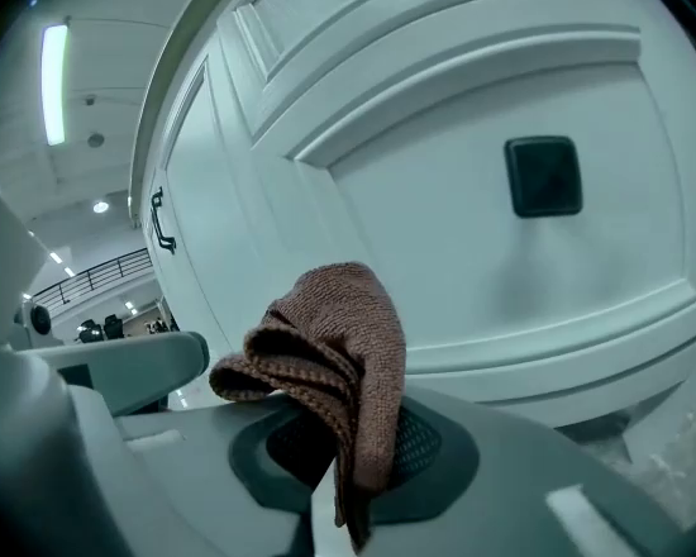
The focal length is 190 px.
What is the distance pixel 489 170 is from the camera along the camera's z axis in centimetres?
6.7

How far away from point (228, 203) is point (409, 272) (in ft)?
0.578

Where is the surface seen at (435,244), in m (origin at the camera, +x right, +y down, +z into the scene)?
(0.045, -0.018, 0.091)

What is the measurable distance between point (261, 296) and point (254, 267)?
0.030 metres

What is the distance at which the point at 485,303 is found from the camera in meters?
0.087

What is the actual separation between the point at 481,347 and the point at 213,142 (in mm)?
290

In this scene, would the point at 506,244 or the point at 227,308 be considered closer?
the point at 506,244

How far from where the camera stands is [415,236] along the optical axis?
95 millimetres

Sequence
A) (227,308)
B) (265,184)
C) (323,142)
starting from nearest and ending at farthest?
(323,142), (265,184), (227,308)

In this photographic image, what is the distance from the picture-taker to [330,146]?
95 mm

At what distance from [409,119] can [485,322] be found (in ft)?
0.375

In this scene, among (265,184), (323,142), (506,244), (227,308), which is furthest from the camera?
(227,308)

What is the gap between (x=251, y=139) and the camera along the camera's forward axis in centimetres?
12.3

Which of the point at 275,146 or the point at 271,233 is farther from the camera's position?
the point at 271,233

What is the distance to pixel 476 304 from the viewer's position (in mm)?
89

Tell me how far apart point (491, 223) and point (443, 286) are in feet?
0.133

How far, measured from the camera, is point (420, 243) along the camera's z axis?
0.310 ft

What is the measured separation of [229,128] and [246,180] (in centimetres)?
5.8

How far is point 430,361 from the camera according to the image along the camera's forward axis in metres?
0.112

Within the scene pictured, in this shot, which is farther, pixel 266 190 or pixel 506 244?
pixel 266 190

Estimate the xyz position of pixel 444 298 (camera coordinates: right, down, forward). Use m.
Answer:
(0.053, 0.011, 0.097)

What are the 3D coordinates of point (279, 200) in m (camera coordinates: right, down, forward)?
(-0.048, -0.053, 0.124)

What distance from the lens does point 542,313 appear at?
0.071 metres
